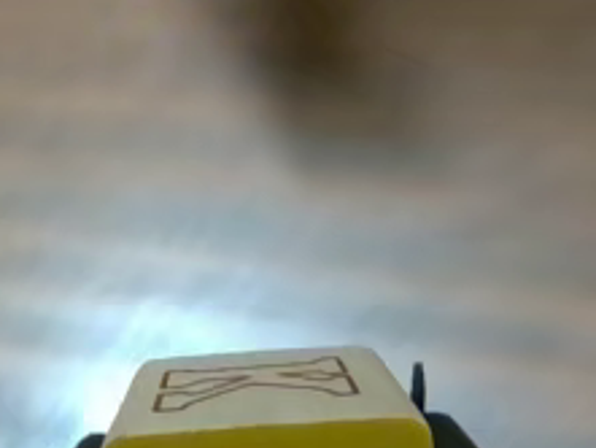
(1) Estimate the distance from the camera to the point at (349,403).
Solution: About 3.3 in.
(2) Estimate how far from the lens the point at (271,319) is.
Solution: About 6.6 in.
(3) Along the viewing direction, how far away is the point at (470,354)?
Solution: About 6.7 in.
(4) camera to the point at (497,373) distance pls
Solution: About 6.7 in.
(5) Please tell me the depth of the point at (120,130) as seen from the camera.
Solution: About 6.3 in.
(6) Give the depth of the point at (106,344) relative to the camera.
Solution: About 6.7 in.
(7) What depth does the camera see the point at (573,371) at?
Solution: About 6.7 in.
